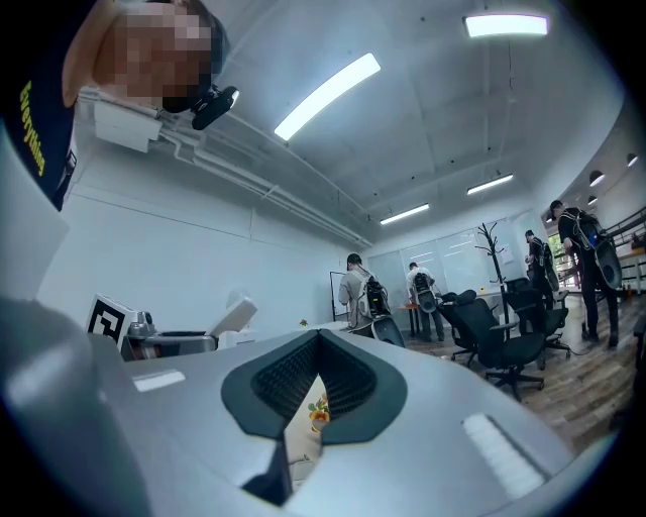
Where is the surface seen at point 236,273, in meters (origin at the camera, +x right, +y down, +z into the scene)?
(-1.199, 0.234, 1.960)

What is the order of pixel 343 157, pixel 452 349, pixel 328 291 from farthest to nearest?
pixel 328 291, pixel 343 157, pixel 452 349

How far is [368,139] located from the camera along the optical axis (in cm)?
234.1

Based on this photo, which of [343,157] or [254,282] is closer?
[254,282]

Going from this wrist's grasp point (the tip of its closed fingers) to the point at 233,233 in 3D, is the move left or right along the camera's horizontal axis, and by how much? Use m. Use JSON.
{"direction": "left", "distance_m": 1.306}

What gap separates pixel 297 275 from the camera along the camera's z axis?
110.11 inches

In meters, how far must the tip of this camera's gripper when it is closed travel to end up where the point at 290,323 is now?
2.560

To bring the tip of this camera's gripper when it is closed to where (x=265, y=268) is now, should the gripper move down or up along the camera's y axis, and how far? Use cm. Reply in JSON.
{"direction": "down", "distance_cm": 13.4}

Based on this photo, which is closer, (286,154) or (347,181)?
(286,154)

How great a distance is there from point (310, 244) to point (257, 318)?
1844 millimetres

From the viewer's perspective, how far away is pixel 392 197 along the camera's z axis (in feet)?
11.970

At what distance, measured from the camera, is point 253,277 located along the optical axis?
2.146 m

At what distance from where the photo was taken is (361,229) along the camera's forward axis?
16.465 feet

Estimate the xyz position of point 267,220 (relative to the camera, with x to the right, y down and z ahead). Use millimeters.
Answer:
(-970, -635, 2587)

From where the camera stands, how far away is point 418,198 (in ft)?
12.555

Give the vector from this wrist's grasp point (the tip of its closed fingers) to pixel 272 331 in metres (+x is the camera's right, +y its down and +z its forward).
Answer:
(-0.753, 1.080, 1.990)

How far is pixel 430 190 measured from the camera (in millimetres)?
3471

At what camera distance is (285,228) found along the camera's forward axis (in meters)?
2.854

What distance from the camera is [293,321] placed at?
8.002 feet

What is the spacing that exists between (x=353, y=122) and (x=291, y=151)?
1.287 metres

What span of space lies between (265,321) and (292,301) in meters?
0.591

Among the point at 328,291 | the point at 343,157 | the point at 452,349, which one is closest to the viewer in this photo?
the point at 452,349

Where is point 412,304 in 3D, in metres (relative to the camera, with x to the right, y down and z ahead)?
(2.222, 1.193, 3.375)

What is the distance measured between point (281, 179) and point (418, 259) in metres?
4.121

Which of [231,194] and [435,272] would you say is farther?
[435,272]

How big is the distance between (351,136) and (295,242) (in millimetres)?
2249

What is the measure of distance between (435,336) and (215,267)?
429.1 centimetres
